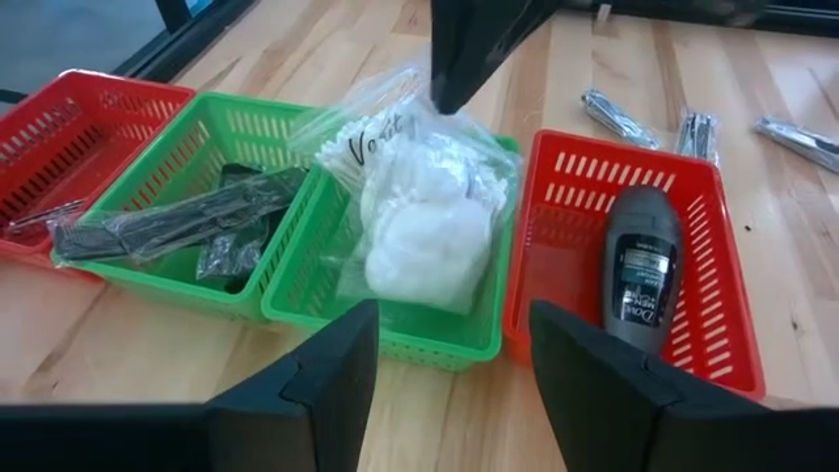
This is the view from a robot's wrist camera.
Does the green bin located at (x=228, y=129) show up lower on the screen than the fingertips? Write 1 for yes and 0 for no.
0
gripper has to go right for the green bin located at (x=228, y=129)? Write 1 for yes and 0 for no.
0
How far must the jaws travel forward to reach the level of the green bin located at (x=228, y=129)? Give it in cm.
23.0 cm
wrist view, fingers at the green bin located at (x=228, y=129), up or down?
up
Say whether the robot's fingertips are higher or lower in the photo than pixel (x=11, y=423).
higher
